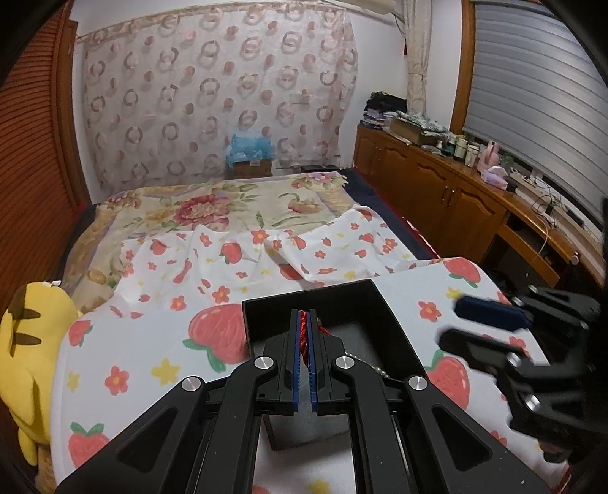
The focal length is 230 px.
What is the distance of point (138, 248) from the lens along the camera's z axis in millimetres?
670

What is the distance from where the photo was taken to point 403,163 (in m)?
1.502

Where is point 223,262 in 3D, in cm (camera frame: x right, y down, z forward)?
(-24.5, 1.3, 68.5)

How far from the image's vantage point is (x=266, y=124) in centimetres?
167.8

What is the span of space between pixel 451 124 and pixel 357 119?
0.867 metres

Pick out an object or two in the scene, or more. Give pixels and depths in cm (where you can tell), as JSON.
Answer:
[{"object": "red cord bracelet", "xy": [303, 334]}, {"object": "yellow plush toy", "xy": [27, 350]}, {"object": "wooden dresser", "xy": [475, 201], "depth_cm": 101.4}, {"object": "black open box", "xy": [388, 334], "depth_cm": 20.2}]

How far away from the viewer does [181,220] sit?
0.894 m

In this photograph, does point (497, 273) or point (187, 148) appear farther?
point (187, 148)

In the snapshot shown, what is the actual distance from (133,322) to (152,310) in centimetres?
33.2

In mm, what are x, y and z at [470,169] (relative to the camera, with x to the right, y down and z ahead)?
(1085, -577, 1155)

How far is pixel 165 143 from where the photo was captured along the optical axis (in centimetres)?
145.6

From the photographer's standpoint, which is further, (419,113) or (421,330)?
(419,113)

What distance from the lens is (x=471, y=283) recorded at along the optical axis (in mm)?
311

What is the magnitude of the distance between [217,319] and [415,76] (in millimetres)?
2179

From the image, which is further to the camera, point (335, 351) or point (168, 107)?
point (168, 107)

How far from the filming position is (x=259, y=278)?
641 millimetres

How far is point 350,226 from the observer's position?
85.4 cm

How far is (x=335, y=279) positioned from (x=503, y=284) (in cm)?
131.5
